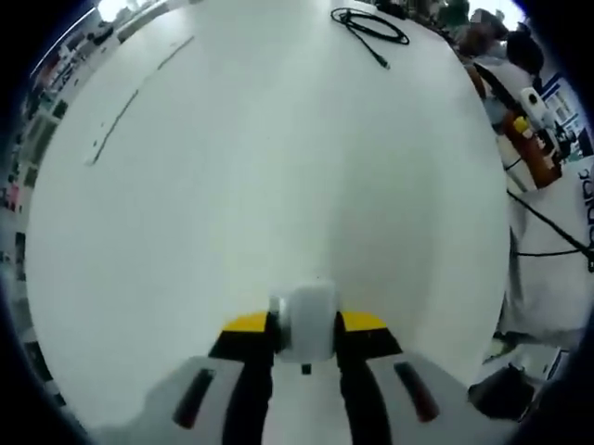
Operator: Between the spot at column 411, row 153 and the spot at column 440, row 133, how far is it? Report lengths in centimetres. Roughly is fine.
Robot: 7 cm or so.
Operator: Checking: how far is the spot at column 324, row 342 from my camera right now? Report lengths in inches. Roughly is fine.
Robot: Somewhere near 4 in.
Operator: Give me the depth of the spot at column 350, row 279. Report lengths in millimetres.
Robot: 129 mm from the camera.
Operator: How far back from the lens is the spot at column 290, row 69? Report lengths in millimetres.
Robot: That's 165 mm.
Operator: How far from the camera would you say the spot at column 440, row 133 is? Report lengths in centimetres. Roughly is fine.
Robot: The depth is 17 cm.
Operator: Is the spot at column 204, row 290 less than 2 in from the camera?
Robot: no
